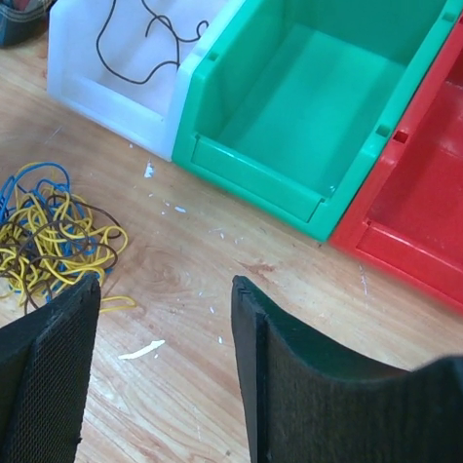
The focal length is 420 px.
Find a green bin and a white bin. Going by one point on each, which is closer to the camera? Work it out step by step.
Green bin: pixel (315, 65), depth ≈ 33.9 cm
White bin: pixel (136, 109), depth ≈ 29.9 cm
Depths: 29.9 < 33.9
Closer: white bin
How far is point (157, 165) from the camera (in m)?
0.335
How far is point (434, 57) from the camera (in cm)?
24.3
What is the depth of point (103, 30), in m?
0.333
